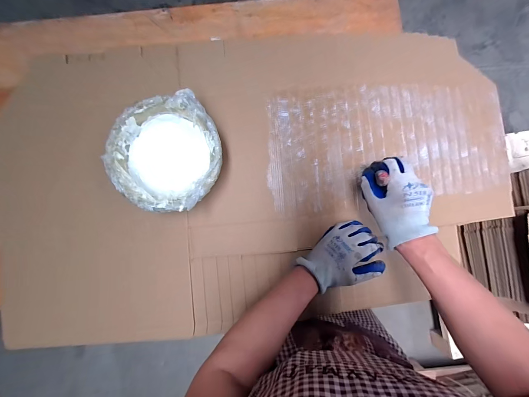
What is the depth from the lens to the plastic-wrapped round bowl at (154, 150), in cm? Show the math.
Edges: (179, 89), (179, 211)
Real size across the line of sight ≈ 21.6 cm
Size in pixels = 211 - 89 = 122 px
Focal length ≈ 250 px
Depth = focal length · real size / size in pixels = 250 · 21.6 / 122 = 44.3 cm
